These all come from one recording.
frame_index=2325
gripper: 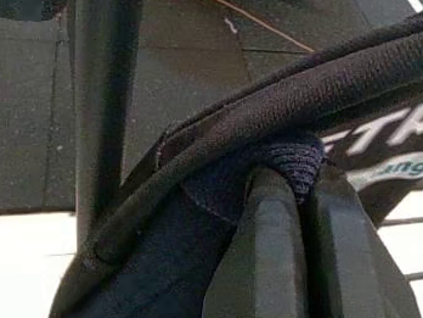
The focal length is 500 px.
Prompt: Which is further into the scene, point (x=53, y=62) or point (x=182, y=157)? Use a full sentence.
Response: Comparing point (x=53, y=62) with point (x=182, y=157), the object at greater depth is point (x=53, y=62).

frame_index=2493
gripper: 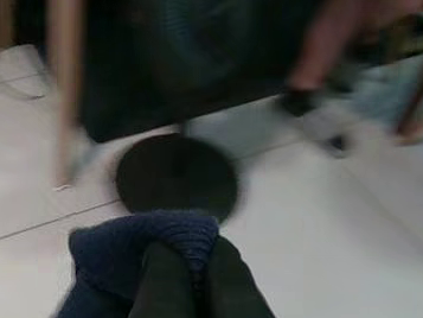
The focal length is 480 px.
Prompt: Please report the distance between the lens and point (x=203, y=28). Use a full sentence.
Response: The camera's distance to point (x=203, y=28) comes out to 88.1 centimetres.

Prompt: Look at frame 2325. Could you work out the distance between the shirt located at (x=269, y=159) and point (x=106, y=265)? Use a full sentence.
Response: The shirt located at (x=269, y=159) and point (x=106, y=265) sit about 6.3 centimetres from each other.

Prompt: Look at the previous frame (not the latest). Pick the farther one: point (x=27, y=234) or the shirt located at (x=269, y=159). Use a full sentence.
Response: Ranking point (x=27, y=234) and the shirt located at (x=269, y=159) by depth, the farther comes out as point (x=27, y=234).

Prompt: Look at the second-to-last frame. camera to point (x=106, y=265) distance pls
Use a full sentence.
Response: From where the picture was taken, point (x=106, y=265) is about 13.8 centimetres away.

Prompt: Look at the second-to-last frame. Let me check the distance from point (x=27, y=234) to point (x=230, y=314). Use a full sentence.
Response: The segment joining point (x=27, y=234) and point (x=230, y=314) has a length of 91.7 centimetres.

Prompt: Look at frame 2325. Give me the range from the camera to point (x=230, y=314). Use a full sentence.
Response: The camera sees point (x=230, y=314) at a depth of 6.3 centimetres.

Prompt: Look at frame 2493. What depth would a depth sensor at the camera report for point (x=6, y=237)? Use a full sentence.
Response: The camera is separated from point (x=6, y=237) by 96.5 centimetres.

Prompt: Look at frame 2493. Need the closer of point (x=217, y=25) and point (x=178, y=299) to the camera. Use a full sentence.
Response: Of point (x=217, y=25) and point (x=178, y=299), the lower depth value goes to point (x=178, y=299).

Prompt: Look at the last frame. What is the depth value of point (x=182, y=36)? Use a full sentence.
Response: The estimated depth of point (x=182, y=36) from the camera is 86.3 centimetres.

